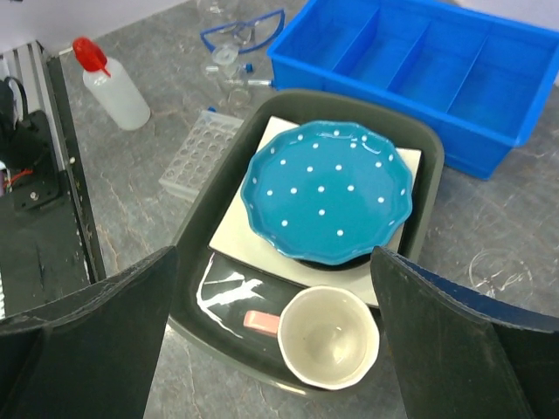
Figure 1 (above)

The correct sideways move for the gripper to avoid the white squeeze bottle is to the right.
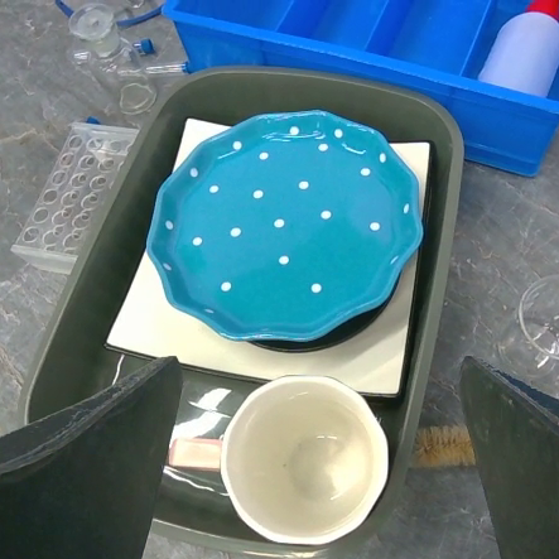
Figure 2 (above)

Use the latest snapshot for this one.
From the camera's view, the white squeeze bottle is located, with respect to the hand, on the right.
